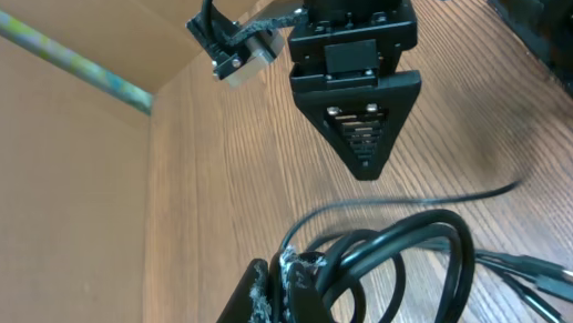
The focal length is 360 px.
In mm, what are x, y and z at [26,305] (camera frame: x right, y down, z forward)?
(-400, 221, 551)

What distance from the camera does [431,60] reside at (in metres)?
0.490

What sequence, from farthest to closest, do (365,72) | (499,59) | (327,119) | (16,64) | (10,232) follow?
(16,64), (10,232), (499,59), (327,119), (365,72)

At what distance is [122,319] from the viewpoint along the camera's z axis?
2.147 ft

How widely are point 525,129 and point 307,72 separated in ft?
1.039

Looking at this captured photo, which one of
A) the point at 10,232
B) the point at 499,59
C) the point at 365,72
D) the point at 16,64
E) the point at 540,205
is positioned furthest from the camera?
the point at 16,64

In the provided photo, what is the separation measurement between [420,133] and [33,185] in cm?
65.7

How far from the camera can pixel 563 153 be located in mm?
359

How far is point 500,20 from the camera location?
449 millimetres

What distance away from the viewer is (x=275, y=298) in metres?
0.082

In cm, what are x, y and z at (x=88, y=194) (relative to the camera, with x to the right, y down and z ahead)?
(-39.8, 6.6, 71.8)

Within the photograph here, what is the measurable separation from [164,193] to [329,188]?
1.385ft

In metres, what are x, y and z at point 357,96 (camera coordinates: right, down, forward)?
(0.037, -0.034, 0.186)

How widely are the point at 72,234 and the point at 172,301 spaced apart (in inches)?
8.69

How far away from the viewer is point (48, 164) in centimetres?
68.1

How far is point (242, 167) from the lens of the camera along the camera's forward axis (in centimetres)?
65.6

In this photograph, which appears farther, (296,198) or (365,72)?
(296,198)

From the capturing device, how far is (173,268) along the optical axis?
0.676 m

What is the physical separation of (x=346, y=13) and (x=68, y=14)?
0.808 metres

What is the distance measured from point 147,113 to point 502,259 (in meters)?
0.882

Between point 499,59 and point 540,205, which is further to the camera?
point 499,59

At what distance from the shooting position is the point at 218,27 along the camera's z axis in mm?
217

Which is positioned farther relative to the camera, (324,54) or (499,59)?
(499,59)
